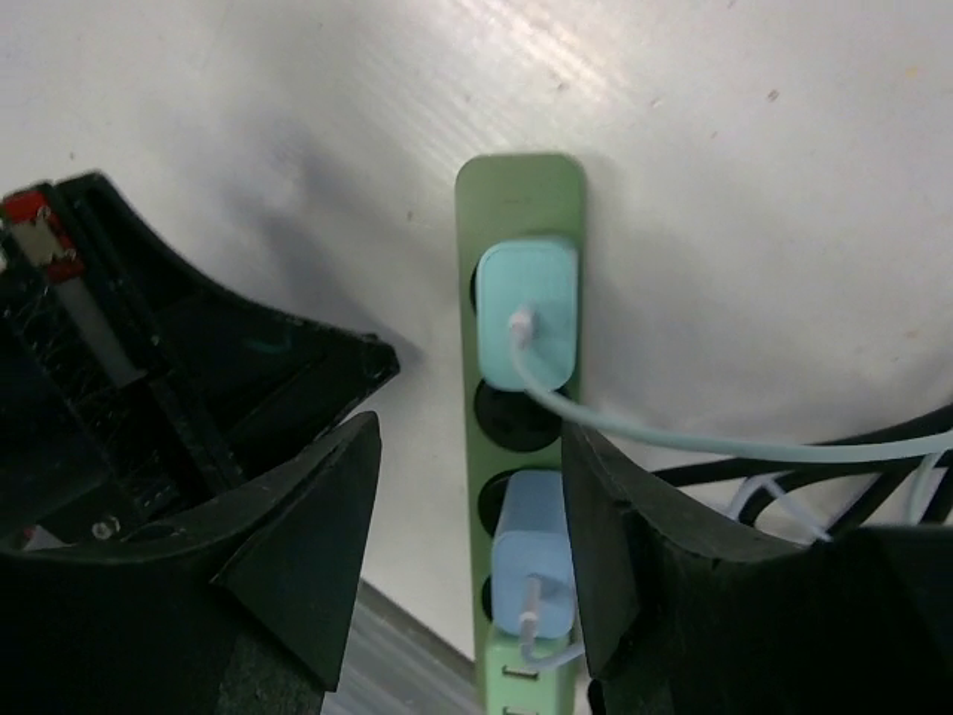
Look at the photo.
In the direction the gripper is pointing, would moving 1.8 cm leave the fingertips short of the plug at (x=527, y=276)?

Yes.

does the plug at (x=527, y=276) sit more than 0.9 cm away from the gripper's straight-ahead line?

Yes.

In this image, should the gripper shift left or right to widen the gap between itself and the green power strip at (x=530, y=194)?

Left.

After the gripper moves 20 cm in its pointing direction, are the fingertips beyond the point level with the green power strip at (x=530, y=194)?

Yes.

